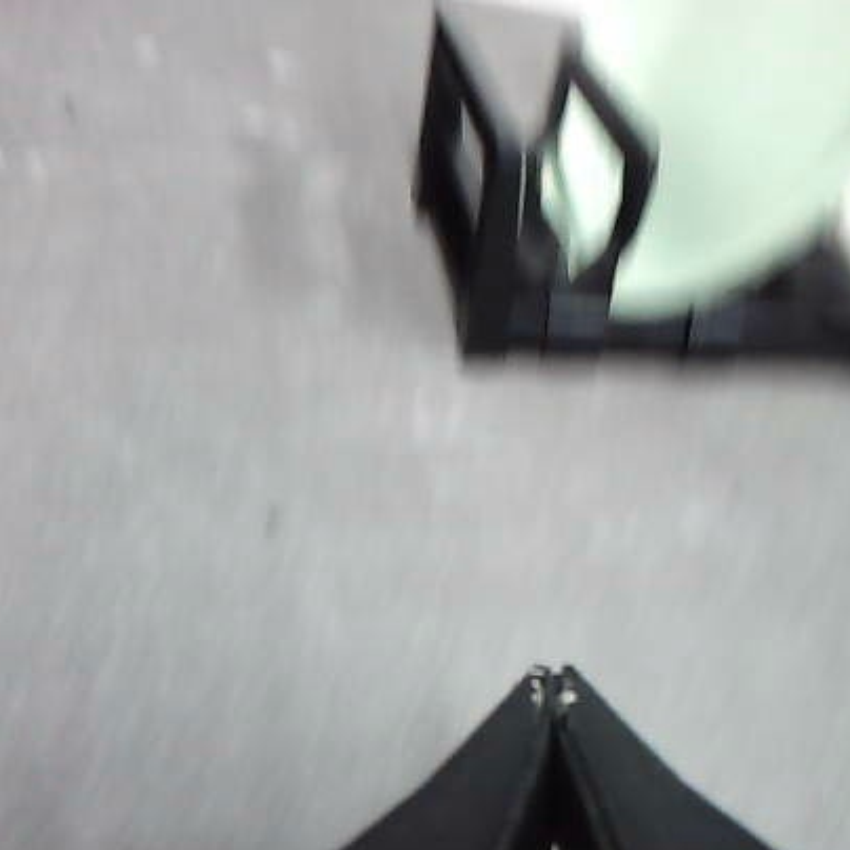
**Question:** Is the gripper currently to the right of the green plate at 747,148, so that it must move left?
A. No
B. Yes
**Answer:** A. No

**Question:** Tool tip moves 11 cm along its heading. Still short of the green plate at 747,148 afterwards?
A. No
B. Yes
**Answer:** B. Yes

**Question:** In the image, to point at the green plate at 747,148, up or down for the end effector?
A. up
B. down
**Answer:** A. up

